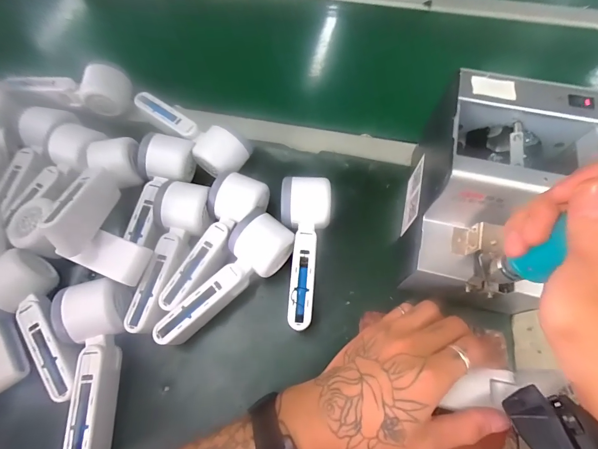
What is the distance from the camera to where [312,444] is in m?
0.237

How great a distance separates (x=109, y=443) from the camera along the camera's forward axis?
30.0cm

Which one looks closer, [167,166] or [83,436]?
[83,436]

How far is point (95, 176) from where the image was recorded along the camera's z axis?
33.9 cm

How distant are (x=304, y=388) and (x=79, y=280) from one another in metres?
0.298

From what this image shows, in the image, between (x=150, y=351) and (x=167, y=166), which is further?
(x=167, y=166)

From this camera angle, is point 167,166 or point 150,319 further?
point 167,166

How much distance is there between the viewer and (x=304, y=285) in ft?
1.076

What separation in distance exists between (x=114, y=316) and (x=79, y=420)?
0.291ft

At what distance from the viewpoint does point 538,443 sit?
21.7 cm

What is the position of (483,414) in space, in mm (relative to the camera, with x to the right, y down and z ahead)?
(138, 142, 241)

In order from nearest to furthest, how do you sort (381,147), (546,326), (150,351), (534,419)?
(546,326)
(534,419)
(150,351)
(381,147)

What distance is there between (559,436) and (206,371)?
0.970 ft

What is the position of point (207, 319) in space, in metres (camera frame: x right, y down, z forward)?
(-0.096, 0.101, 0.341)

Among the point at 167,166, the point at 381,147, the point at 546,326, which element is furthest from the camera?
the point at 381,147

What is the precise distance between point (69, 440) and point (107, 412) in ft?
0.103

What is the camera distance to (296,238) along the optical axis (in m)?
0.344

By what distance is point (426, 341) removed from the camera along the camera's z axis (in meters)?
0.255

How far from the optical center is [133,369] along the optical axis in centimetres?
32.6

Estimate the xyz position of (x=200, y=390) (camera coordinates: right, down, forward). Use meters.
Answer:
(-0.101, 0.170, 0.331)

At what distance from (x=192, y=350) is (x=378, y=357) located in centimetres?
19.9

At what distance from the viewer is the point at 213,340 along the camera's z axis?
0.351 m

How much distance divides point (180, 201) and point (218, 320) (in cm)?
14.1
